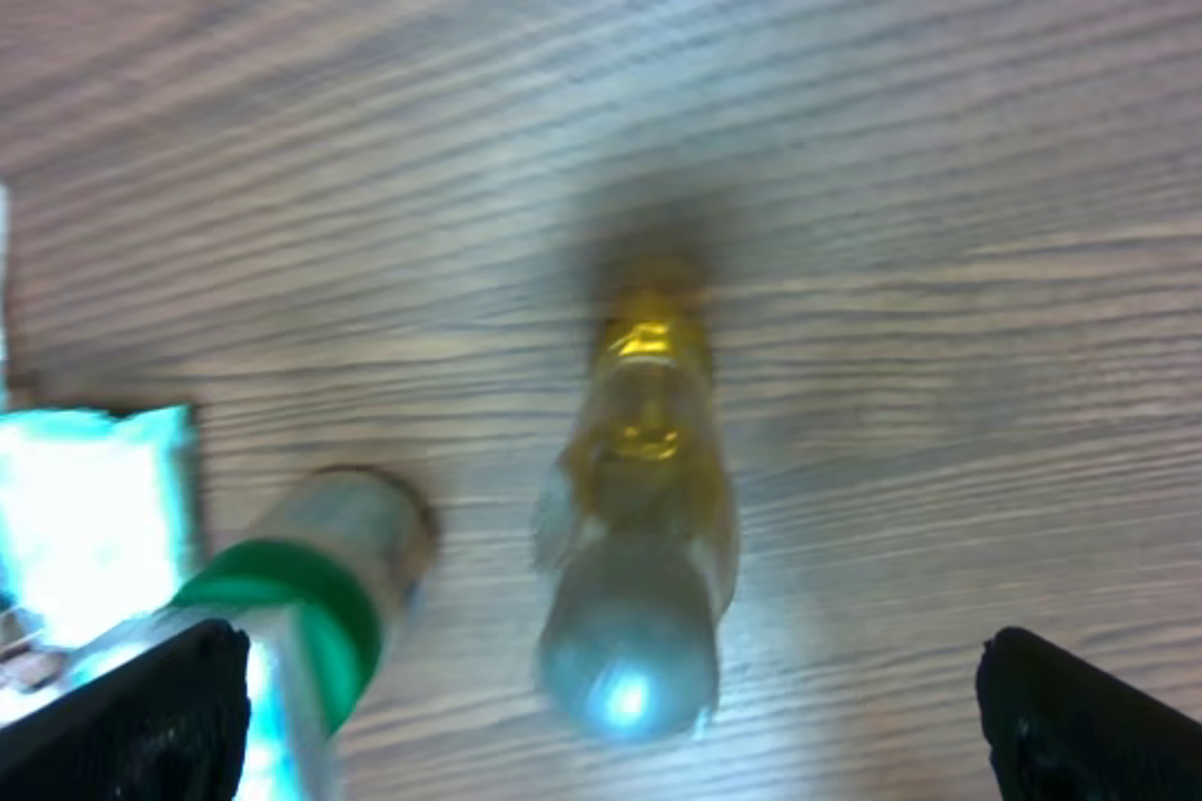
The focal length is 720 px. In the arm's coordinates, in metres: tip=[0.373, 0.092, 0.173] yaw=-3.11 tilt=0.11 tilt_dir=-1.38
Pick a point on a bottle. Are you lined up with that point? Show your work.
Bottle: pixel (637, 544)
Where the gripper would land: (641, 461)
Offset right in the image ≈ 0.000 m
Offset up in the image ≈ -0.005 m
Image right, in the arm's axes = (cos(yaw), sin(yaw)) = (cos(-3.11), sin(-3.11)) = (-1.000, -0.032)
Image up, in the arm's axes = (-sin(yaw), cos(yaw)) = (0.032, -1.000)
Move = offset right × image right + offset up × image up = 0.000 × (-1.000, -0.032) + (-0.005) × (0.032, -1.000) = (0.000, 0.005) m
New position = tip + move = (0.373, 0.092) + (0.000, 0.005) = (0.373, 0.097) m
Distance to move = √(0.000² + 0.005²) = 0.005 m
Lined up (within 0.02 m)? 0.005 < 0.02, so yes
